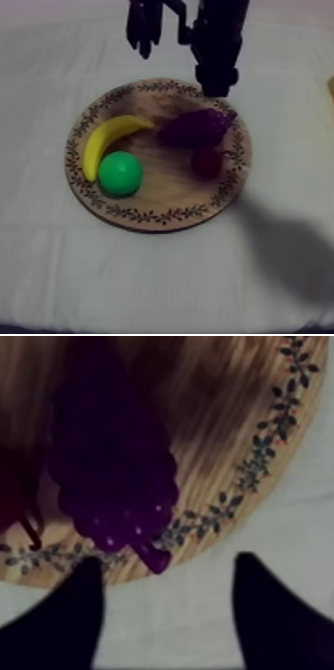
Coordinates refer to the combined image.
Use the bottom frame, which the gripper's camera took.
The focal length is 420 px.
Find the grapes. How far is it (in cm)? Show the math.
Position in the image: (112, 466)
Edge pixels: (51, 444), (176, 461)
Apparent size = sqrt((176 - 51)**2 + (461 - 444)**2) = 126 px
True size ~ 6.2 cm
Depth = focal length * true size / apparent size = 420 * 6.2 / 126 = 20.7 cm
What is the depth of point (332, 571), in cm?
31.5
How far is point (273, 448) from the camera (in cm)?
25.2
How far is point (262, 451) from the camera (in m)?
0.251
